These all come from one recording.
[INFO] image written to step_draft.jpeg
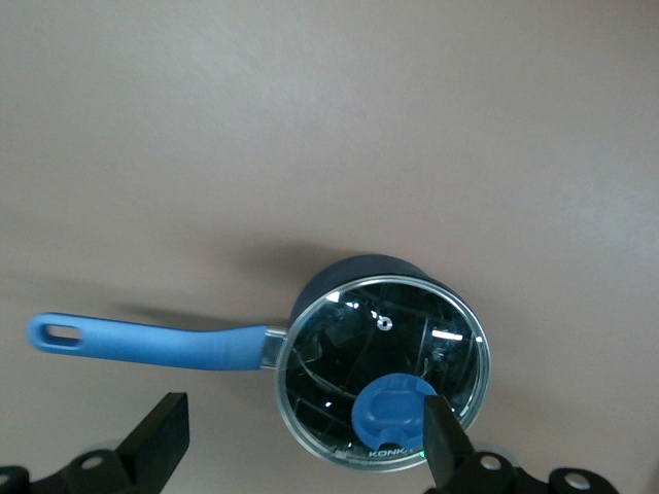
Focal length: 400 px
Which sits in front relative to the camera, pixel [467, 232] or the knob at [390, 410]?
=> knob at [390, 410]
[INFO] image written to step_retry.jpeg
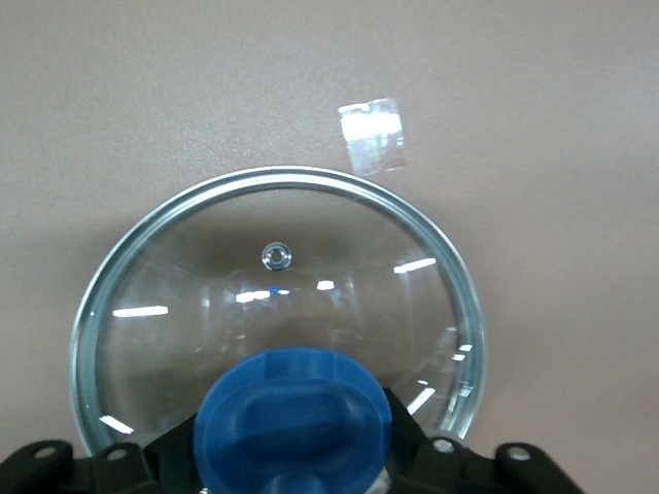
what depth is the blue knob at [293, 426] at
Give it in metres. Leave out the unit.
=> 0.12
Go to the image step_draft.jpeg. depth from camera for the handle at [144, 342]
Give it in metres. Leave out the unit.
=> 0.28
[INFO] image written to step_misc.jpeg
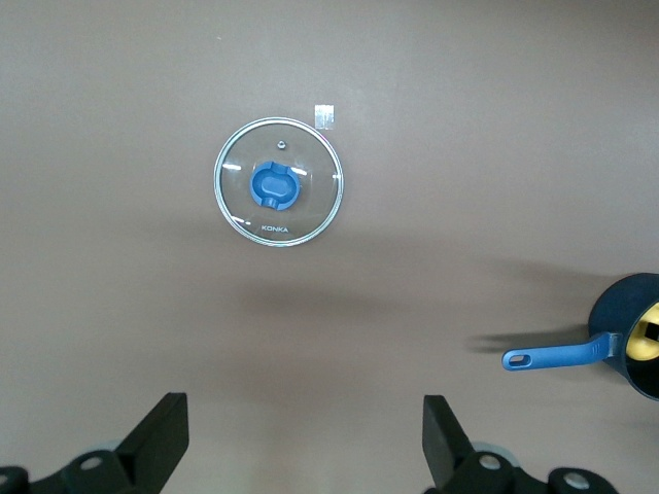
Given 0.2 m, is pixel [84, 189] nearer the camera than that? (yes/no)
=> no
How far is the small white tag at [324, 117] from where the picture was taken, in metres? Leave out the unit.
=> 0.52
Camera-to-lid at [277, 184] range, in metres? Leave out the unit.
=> 0.48
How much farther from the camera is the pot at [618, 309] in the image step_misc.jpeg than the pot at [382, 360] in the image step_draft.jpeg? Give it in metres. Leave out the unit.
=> 0.25
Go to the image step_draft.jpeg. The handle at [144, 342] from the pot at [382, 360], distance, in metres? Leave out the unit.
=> 0.17
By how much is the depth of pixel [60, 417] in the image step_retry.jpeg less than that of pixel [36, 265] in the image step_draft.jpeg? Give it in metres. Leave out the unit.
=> 0.20
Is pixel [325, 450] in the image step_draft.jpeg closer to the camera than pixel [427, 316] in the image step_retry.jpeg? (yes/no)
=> no
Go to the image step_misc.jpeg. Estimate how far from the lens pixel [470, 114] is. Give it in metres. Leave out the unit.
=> 0.53
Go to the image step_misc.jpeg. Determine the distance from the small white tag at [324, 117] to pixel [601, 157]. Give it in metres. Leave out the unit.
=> 0.39
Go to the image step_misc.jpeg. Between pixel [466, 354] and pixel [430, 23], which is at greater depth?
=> pixel [466, 354]
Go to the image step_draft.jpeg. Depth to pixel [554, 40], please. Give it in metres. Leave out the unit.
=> 0.35
